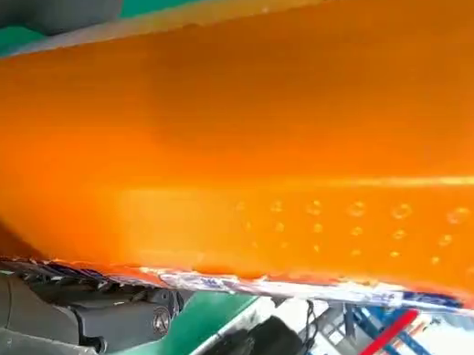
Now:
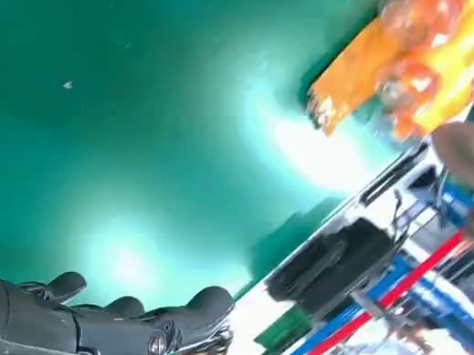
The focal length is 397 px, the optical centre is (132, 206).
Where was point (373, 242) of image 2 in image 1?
[283, 340]
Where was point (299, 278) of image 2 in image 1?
out of view
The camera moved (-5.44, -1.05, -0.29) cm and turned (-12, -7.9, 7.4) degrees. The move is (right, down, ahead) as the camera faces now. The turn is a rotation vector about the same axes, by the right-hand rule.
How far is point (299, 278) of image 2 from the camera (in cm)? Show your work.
Same point in image 1: out of view, so can't triangulate
Depth ≈ 81.7 cm
